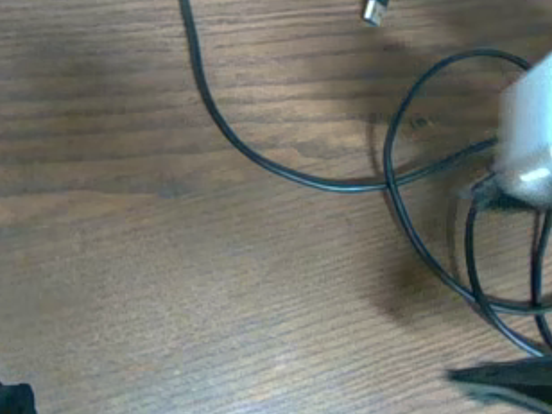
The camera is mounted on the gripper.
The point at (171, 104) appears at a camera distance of 30.9 centimeters.
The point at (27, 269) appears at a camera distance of 27.1 centimeters.
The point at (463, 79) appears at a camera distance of 35.8 centimeters.
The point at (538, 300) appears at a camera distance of 32.8 centimeters.
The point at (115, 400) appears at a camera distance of 26.5 centimeters.
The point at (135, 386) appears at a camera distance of 26.9 centimeters.
